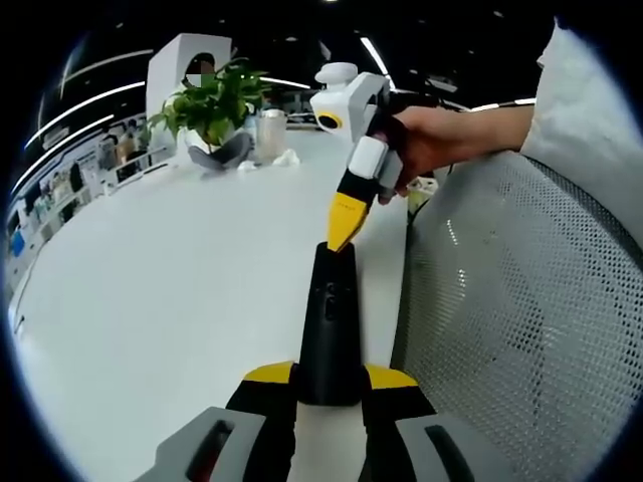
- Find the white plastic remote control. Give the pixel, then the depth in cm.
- I don't see a white plastic remote control.
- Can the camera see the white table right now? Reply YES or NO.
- YES
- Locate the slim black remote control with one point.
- <327, 301>
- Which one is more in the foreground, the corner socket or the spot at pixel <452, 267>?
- I don't see any corner socket in this image.
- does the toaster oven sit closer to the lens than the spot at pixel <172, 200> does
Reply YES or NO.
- I can't answer that: there isn't a toaster oven in the photo.
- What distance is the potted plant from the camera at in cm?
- 36.5 centimeters
